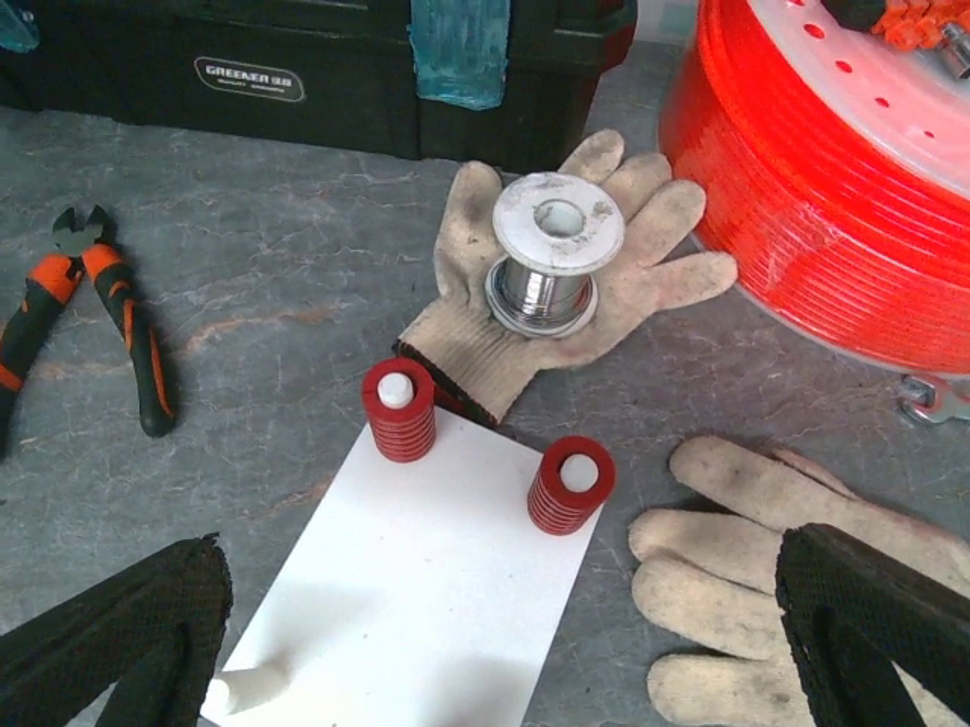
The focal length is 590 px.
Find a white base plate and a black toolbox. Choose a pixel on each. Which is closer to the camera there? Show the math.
White base plate: pixel (413, 606), depth ≈ 25.5 cm
Black toolbox: pixel (308, 71), depth ≈ 31.5 cm
Compare the depths: 25.5 < 31.5
Answer: white base plate
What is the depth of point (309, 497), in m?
0.284
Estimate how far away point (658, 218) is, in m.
0.349
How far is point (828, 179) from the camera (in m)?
0.265
